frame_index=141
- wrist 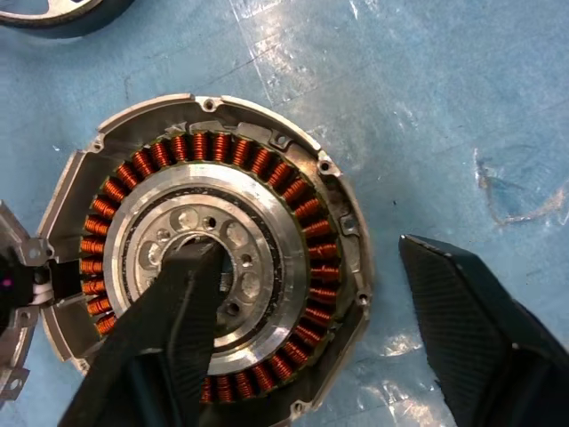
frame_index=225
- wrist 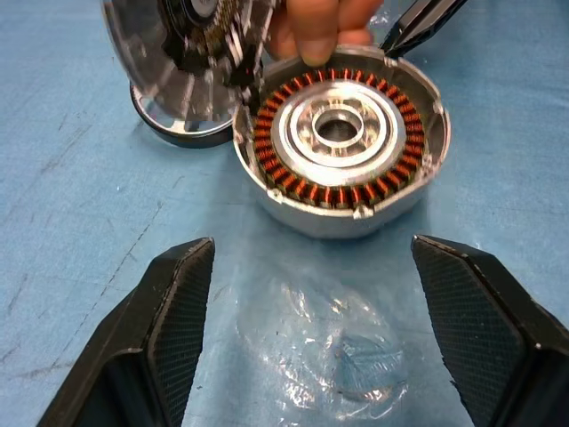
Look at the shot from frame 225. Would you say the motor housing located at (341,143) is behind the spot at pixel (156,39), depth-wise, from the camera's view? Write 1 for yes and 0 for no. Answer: 1
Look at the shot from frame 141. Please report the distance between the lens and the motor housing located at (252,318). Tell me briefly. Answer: Estimated at 10.4 centimetres.
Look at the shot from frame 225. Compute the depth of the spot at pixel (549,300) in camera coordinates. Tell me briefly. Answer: 14.8 centimetres.
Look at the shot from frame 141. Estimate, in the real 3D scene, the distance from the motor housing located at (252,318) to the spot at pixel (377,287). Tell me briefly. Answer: approx 4.2 centimetres
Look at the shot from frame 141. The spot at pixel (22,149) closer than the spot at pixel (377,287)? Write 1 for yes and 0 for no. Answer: 0
